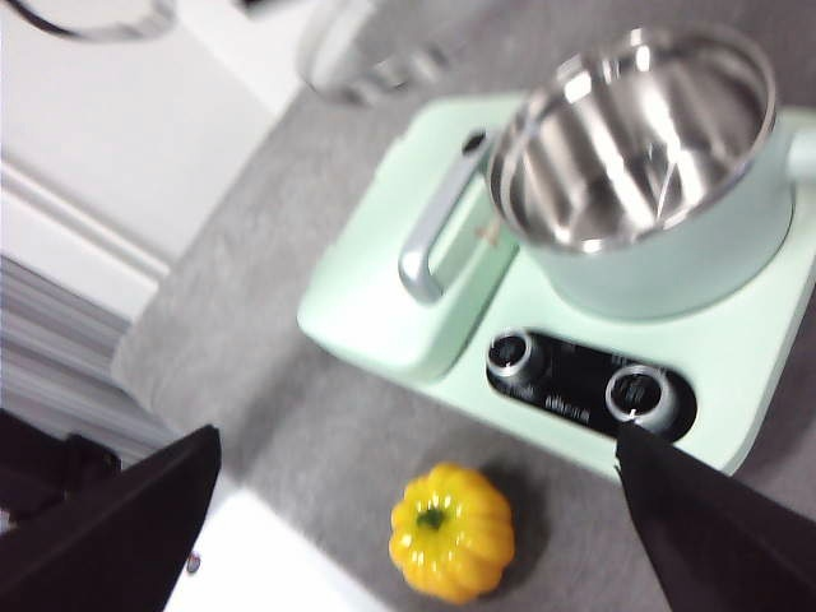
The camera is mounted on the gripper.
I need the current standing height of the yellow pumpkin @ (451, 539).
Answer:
2.0 inches.
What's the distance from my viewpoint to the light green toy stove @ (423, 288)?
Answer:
15.7 inches.
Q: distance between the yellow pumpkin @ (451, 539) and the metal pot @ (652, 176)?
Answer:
10.0 inches.
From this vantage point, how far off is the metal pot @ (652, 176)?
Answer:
14.0 inches.
